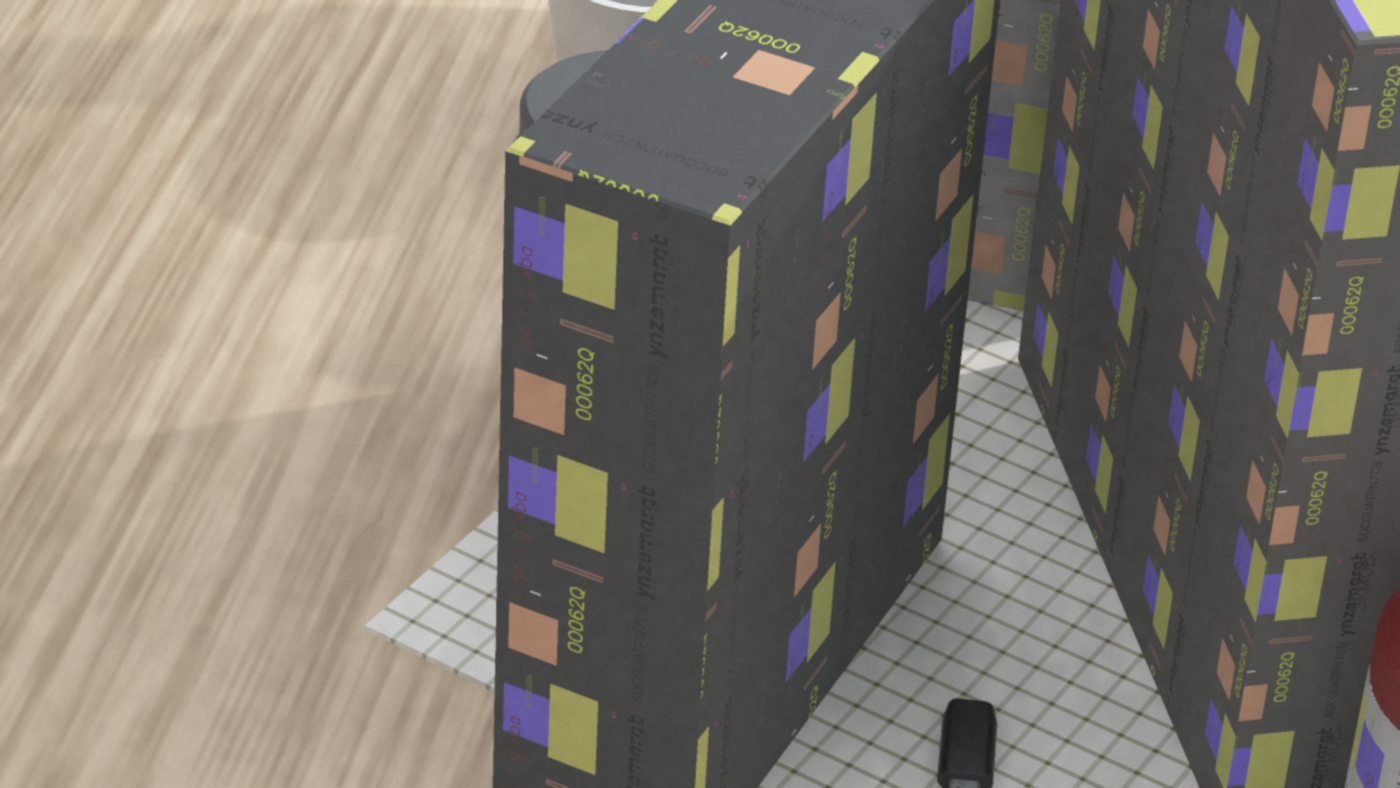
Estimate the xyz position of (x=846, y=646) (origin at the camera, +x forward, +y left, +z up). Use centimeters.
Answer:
(110.5, -4.1, -7.0)

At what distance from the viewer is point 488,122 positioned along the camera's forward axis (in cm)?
132.5

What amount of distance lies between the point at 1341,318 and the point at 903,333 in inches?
5.57

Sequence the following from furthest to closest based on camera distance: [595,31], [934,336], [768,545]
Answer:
[595,31] > [934,336] > [768,545]

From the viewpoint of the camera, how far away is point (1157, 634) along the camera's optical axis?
1.106 meters

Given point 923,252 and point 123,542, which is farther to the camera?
point 123,542

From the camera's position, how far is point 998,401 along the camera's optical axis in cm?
121.3

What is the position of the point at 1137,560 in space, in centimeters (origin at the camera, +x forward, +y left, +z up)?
(111.9, -12.4, -4.7)

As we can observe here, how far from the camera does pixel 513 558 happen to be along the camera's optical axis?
3.303 ft

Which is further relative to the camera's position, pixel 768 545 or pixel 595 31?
pixel 595 31

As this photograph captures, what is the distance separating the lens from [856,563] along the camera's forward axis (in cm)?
108.8

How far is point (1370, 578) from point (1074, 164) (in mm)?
186

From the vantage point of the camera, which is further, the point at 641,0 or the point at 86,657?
the point at 641,0

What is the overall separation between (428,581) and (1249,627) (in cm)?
24.5

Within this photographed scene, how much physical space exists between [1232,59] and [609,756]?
0.788 feet

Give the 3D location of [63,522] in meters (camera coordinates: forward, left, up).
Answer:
(1.150, 0.185, -0.037)

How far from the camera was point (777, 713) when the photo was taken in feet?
3.497

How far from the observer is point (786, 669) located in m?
1.061

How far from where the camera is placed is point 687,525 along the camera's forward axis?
3.188 feet

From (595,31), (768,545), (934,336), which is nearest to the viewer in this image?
(768,545)

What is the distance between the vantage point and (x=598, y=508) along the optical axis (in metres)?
0.983

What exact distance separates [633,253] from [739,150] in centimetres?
3.5

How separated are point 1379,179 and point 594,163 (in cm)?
18.6
